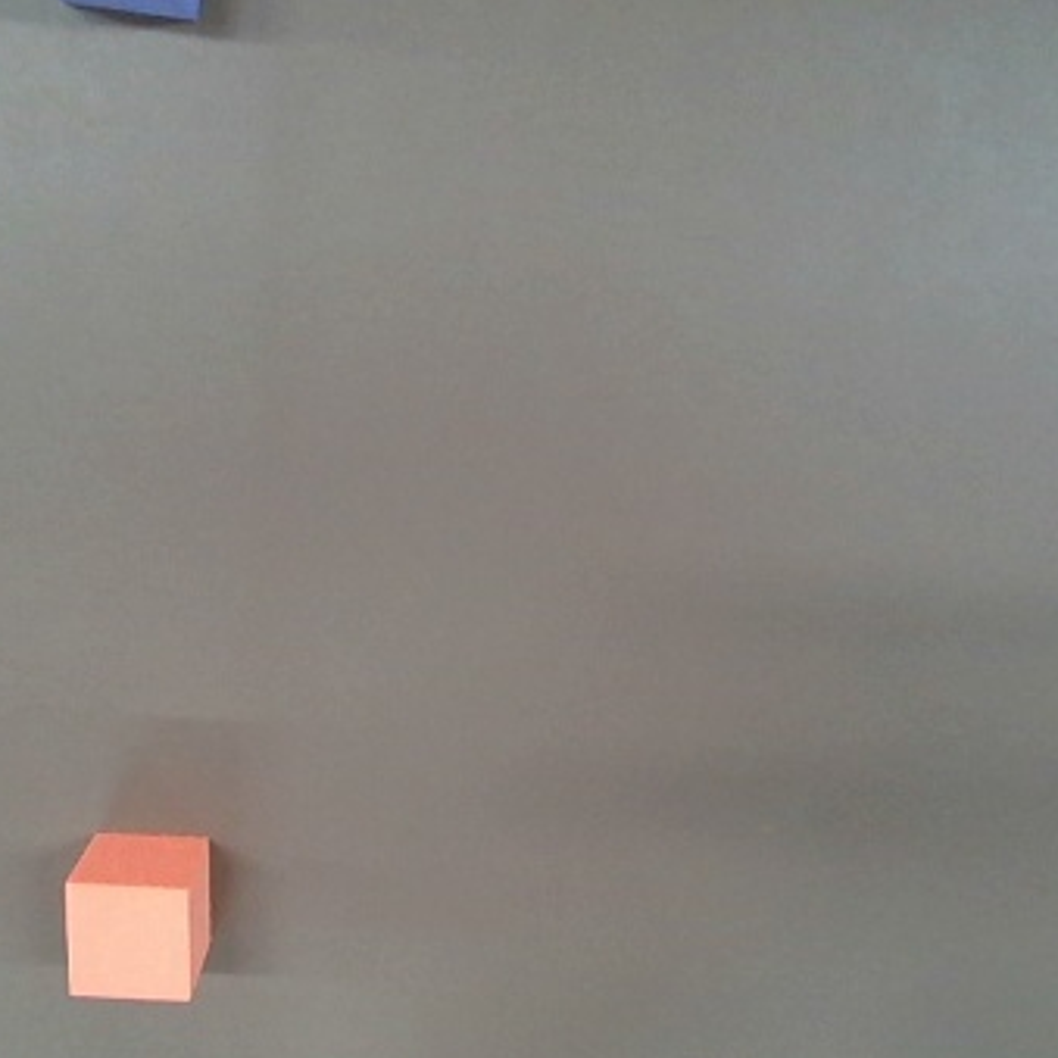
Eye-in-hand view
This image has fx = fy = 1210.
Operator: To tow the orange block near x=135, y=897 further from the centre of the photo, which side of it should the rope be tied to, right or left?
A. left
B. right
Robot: A
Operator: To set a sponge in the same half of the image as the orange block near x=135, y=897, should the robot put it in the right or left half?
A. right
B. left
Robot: B
